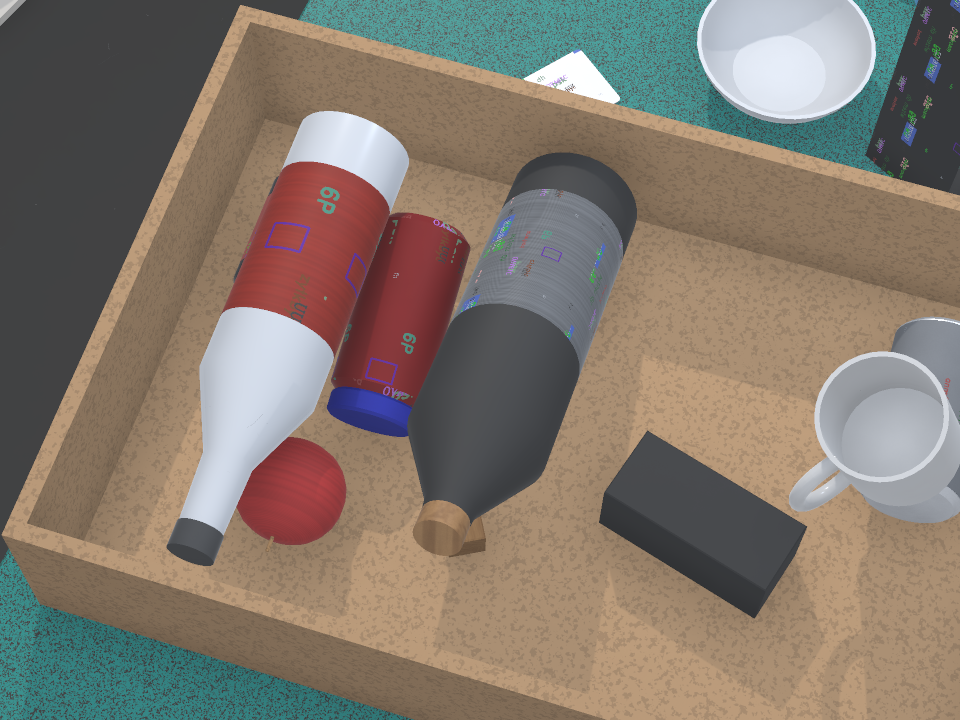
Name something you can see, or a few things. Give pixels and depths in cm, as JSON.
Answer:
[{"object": "mug", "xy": [882, 434], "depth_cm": 125.2}, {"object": "bowl", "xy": [786, 55], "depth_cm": 146.5}]

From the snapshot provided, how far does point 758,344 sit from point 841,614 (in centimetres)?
19.8

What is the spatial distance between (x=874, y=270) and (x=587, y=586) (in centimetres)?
30.1

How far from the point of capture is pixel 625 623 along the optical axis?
1.268 m

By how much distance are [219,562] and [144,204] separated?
1276mm

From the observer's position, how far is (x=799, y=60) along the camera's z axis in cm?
146.3

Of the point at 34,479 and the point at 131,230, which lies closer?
the point at 34,479

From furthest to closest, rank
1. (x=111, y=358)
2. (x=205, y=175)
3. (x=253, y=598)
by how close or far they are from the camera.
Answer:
(x=205, y=175) → (x=111, y=358) → (x=253, y=598)

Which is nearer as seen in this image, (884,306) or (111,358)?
(111,358)

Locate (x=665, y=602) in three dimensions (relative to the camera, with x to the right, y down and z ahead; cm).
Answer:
(11.9, 15.5, 127.5)

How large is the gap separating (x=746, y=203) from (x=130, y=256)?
411 mm

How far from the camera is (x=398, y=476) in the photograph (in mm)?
1312

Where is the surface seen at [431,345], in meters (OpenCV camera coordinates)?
(-0.031, -0.009, 1.292)

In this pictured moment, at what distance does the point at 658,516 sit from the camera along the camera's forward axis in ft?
4.084

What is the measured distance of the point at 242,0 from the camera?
263.3 centimetres

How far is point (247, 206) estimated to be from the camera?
4.602 ft

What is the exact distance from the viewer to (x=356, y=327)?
4.235 feet

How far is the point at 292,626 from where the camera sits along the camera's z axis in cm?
114.8
